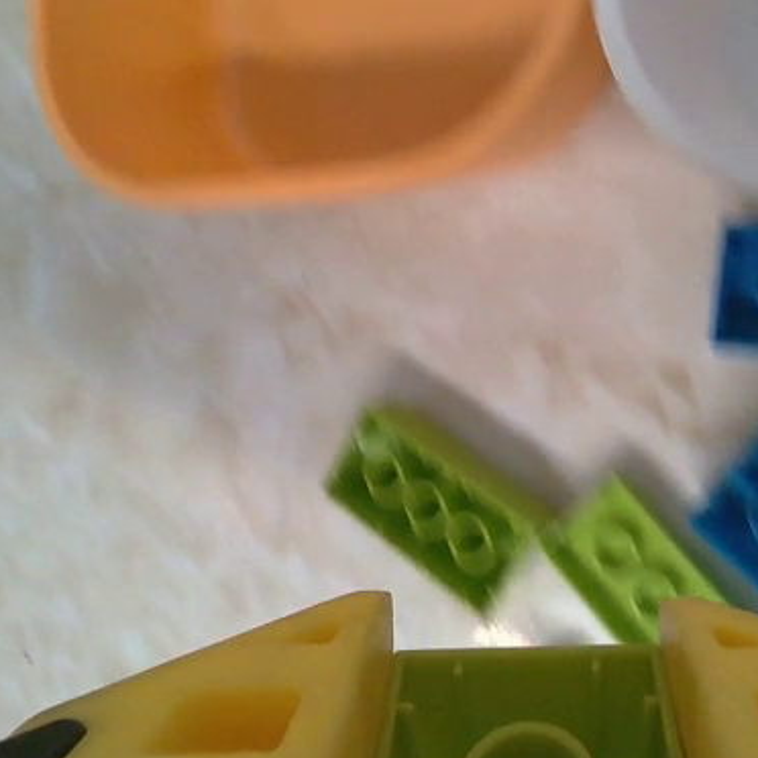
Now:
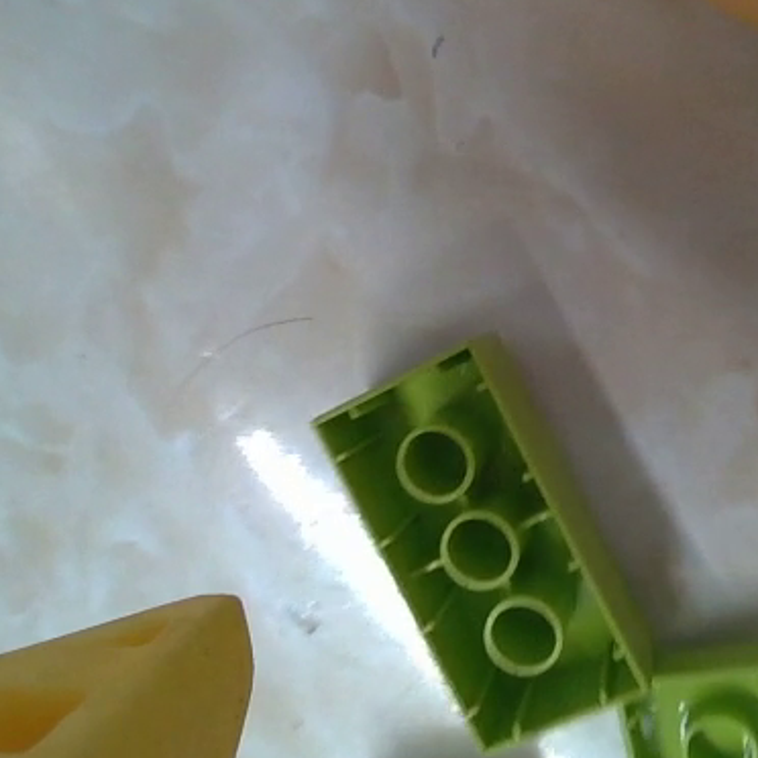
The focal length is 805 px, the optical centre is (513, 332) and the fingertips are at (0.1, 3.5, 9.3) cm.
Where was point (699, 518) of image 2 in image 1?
[548, 430]
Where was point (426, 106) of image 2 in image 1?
[316, 312]
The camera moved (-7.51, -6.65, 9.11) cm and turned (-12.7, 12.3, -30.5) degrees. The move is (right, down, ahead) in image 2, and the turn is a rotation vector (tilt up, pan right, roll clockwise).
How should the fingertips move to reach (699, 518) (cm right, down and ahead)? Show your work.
In image 1: (548, 430)
Lens distortion: small
With the camera's turn undone = (548, 430) rotated by (12.7, -12.3, 30.5) degrees = (373, 217)
Disparity in x = 373 − 699 = -326 px
Pixels from centre = 373 − 513 = -140 px
Depth = (focal length × move right − pixels from centre × move ahead) / disparity = (805 × (-7.51) − (-140) × 9.11) / (-326) = (-6045.55 − (-1275.4)) / (-326) = -4770.15 / (-326) = 14.6 cm
Right of the camera = (x − centre x) × depth / focal length = (699 − 513) × 14.6 / 805 = 3.4 cm
Down from the camera = (y − centre y) × depth / focal length = (518 − 332) × 14.6 / 805 = 3.4 cm
From the fingertips = (right, down, depth) − fingertips = (3.4, 3.4, 14.6) − (0.1, 3.5, 9.3) = (3.3, -0.1, 5.3) cm
If I closed now, would that point be between the fingertips? no
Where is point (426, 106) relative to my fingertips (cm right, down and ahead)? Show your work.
In image 1: (316, 312)
Lens distortion: small
With the camera's turn undone = (316, 312) rotated by (12.7, -12.3, 30.5) degrees = (207, -32)
Disparity in x = 207 − 426 = -219 px
Pixels from centre = 207 − 513 = -306 px
Depth = (focal length × move right − pixels from centre × move ahead) / disparity = (805 × (-7.51) − (-306) × 9.11) / (-219) = (-6045.55 − (-2787.66)) / (-219) = -3257.89 / (-219) = 14.9 cm
Right of the camera = (x − centre x) × depth / focal length = (426 − 513) × 14.9 / 805 = -1.6 cm
Down from the camera = (y − centre y) × depth / focal length = (106 − 332) × 14.9 / 805 = -4.2 cm
From the fingertips = (right, down, depth) − fingertips = (-1.6, -4.2, 14.9) − (0.1, 3.5, 9.3) = (-1.7, -7.7, 5.6) cm
If I closed now, would that point be between the fingertips? no
